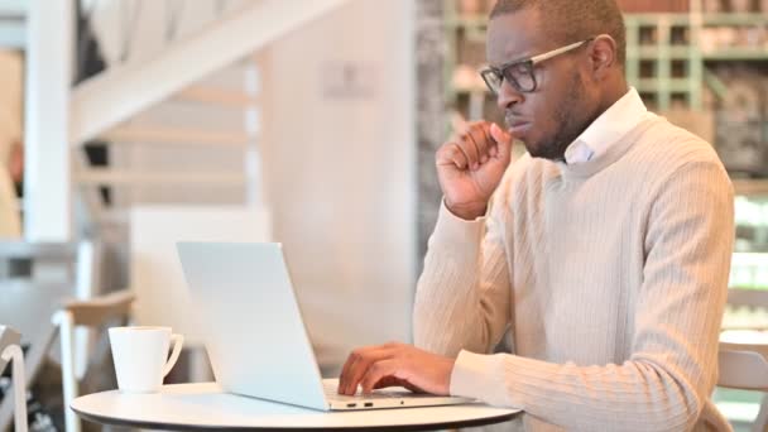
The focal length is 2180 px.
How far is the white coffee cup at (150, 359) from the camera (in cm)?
307.7
